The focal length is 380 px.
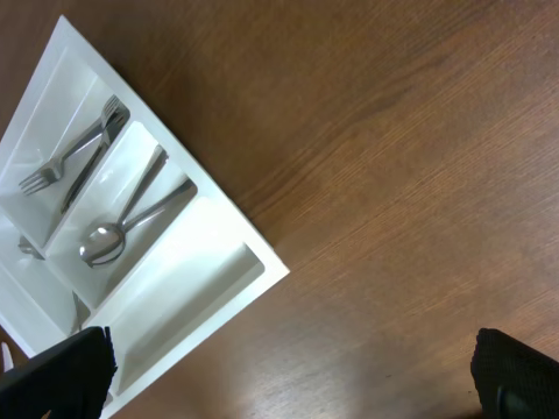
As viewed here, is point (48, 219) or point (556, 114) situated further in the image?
point (48, 219)

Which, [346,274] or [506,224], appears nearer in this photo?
[506,224]

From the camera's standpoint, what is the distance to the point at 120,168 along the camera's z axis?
17.29 inches

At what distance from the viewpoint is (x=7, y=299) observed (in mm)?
567

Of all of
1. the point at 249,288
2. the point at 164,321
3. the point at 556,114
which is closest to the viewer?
the point at 556,114

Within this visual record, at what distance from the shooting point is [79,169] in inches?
18.91

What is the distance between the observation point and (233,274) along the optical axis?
435 millimetres

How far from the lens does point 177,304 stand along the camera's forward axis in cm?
48.5

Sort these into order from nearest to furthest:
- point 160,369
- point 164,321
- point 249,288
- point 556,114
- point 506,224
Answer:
point 556,114
point 506,224
point 249,288
point 160,369
point 164,321

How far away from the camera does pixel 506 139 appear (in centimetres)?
31.1

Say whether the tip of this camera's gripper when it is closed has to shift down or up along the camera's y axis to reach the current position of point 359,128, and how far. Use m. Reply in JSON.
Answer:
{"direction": "up", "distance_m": 0.110}

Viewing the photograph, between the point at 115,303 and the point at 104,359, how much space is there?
1.432 feet

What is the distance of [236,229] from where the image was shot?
14.40 inches

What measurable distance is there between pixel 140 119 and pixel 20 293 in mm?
392

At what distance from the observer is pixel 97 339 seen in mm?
90

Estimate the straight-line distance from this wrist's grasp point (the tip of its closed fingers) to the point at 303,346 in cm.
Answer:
37.1

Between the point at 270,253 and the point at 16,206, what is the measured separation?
1.183ft

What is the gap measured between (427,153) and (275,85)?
15.8cm

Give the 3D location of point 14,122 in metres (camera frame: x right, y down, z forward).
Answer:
(-0.299, -0.098, 0.431)

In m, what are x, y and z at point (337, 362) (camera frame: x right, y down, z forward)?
(0.067, 0.176, 0.433)

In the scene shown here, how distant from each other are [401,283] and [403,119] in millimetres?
162

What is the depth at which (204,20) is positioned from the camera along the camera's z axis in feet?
1.230

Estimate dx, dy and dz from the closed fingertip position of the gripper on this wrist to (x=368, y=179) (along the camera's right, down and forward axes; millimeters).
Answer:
(84, -63, 267)

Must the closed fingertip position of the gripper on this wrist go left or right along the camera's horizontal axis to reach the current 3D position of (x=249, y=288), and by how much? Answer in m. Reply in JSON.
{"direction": "left", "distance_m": 0.032}

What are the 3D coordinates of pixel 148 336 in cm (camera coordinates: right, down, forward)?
(-17.9, 17.4, 52.1)

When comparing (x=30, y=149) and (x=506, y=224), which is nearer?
(x=506, y=224)

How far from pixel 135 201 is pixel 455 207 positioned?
0.356 metres
